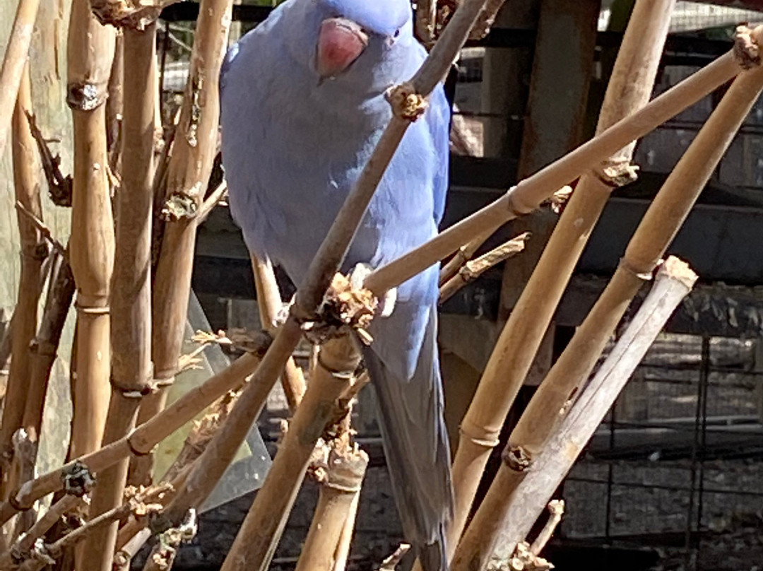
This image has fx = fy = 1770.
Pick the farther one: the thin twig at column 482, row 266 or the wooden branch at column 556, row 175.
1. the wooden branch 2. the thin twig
2
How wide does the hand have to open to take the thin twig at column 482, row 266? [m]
0.009 m.
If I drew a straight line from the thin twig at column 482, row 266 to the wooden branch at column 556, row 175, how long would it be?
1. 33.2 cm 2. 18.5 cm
2
